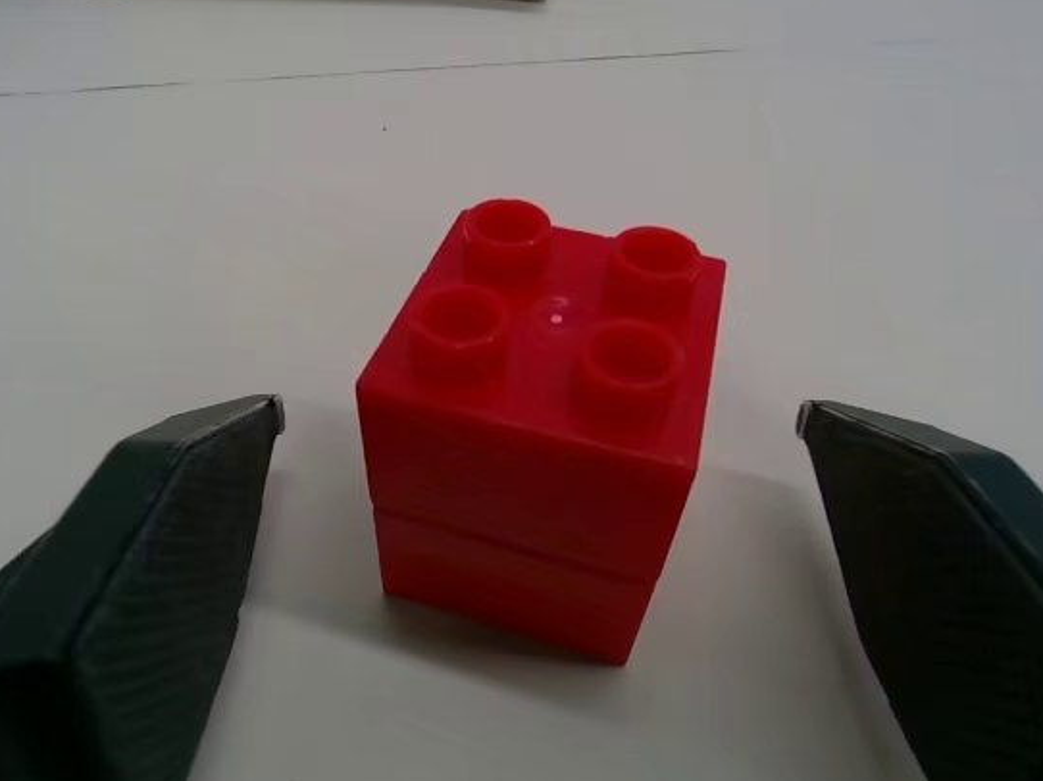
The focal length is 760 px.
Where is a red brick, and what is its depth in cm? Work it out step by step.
Pixel: (543, 437)
Edge pixels: (387, 333), (703, 423)
Size in pixels = √((703 - 387)² + (423 - 333)²) = 329 px
Actual size ≈ 3.2 cm
Distance from the camera = focal length · actual size / size in pixels = 760 · 3.2 / 329 = 7.4 cm
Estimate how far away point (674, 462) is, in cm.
6.6
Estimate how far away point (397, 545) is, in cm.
8.3
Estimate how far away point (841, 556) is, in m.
0.085
